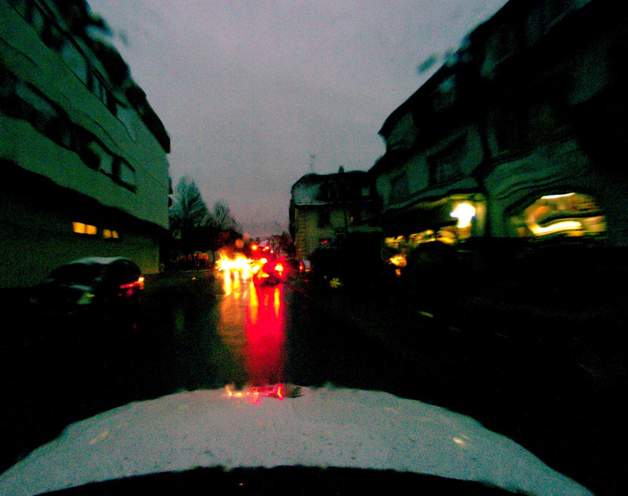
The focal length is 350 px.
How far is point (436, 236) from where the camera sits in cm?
1755

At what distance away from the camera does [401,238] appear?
22.2m

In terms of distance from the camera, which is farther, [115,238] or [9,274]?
[115,238]

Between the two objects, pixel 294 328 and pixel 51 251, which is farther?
pixel 51 251

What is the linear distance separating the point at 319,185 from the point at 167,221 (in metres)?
16.2

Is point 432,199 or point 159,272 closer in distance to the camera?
point 432,199

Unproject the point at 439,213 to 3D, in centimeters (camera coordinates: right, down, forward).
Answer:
(574, -157, 1712)

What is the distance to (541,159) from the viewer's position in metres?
11.5

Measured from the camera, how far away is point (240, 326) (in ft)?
24.8

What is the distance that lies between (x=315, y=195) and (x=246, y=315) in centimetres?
2767

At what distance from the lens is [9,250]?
8.78 metres

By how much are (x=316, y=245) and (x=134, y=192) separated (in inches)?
779

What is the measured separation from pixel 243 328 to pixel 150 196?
16.2 meters

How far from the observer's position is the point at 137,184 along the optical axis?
17.8 meters

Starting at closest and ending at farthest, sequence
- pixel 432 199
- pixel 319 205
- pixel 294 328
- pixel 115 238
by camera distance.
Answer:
pixel 294 328 < pixel 432 199 < pixel 115 238 < pixel 319 205

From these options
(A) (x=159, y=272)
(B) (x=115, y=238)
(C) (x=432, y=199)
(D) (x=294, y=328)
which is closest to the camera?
(D) (x=294, y=328)

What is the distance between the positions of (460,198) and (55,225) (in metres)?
15.8

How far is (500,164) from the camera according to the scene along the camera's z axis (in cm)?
1325

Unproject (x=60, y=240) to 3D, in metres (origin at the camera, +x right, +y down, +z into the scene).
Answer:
(-9.13, -0.28, 11.35)

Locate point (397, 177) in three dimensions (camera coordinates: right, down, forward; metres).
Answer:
(4.82, -4.09, 21.32)

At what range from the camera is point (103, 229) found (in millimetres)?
15080

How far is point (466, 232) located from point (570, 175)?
18.7ft

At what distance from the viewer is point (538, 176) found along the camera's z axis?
11.7m
